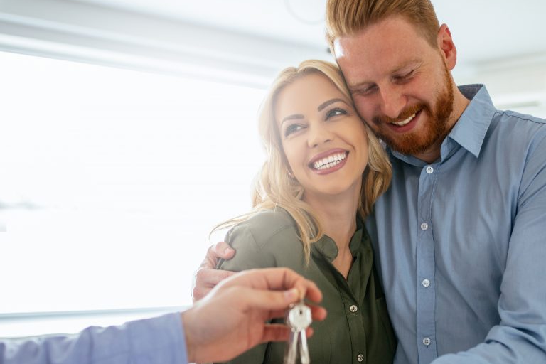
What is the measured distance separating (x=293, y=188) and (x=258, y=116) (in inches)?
10.1

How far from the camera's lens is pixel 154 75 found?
182 inches

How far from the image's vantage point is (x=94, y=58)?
4331mm

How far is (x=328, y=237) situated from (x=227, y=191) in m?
3.41

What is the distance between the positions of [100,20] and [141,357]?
359 cm

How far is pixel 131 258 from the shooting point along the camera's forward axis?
14.8 feet

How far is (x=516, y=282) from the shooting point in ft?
3.90

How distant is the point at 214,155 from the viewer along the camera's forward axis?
4898mm

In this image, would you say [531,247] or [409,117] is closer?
[531,247]

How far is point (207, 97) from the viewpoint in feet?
16.0

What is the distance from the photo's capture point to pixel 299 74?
5.56 feet

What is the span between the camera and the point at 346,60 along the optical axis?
5.12ft

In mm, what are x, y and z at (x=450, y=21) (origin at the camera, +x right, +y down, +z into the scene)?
(1291, -1166, 4019)

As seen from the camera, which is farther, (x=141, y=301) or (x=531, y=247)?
(x=141, y=301)

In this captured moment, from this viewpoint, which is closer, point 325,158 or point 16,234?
point 325,158

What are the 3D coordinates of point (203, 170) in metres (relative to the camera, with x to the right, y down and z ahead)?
(-0.59, -0.10, 4.85)

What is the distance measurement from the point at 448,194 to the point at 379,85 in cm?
35

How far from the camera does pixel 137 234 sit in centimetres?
454

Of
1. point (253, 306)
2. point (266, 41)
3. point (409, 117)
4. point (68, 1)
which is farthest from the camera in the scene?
point (266, 41)

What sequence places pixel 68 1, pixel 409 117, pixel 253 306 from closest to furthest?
pixel 253 306 < pixel 409 117 < pixel 68 1

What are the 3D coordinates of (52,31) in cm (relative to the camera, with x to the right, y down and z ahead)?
(-154, -105, 404)

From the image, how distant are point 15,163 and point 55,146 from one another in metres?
0.29

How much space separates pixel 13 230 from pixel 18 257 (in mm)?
188
